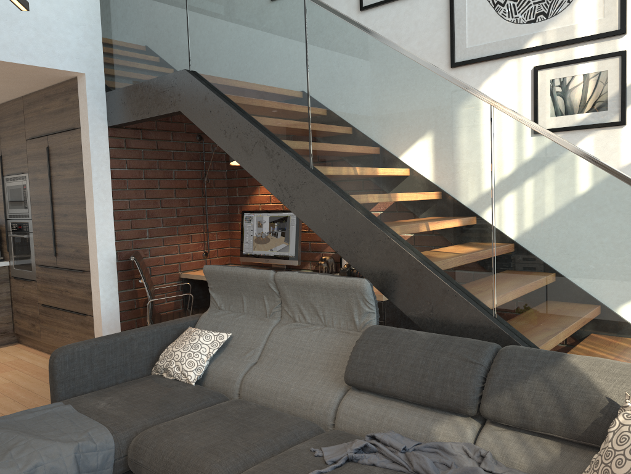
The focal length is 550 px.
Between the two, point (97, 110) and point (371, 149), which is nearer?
point (371, 149)

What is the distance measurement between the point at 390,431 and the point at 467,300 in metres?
0.68

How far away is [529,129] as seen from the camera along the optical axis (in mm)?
2273

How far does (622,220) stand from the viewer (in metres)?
2.07

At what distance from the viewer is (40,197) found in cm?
491

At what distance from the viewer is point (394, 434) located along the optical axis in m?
2.15

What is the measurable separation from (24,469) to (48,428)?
12.7 inches

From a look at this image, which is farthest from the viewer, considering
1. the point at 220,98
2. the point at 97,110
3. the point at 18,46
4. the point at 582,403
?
the point at 97,110

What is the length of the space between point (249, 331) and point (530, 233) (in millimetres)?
1628

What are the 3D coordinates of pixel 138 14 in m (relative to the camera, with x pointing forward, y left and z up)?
(4.04, 1.31, 1.64)

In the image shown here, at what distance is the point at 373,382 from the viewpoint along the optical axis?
237cm

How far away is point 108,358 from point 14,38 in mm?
2411

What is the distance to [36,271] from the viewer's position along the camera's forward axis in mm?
5101

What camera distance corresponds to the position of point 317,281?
2.84 meters

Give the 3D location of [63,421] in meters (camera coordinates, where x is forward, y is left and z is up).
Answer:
(2.44, 1.12, -0.82)

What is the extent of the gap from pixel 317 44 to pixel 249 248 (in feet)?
7.66

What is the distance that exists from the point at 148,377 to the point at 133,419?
0.61 metres

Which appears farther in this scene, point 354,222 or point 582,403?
point 354,222

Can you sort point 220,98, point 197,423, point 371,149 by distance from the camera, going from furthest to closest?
point 220,98
point 371,149
point 197,423

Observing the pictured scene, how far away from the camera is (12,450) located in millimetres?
2128

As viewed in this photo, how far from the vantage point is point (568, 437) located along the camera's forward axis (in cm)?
186

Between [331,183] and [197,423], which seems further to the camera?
[331,183]

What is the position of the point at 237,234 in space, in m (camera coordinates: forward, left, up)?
(5.27, 0.75, 0.03)
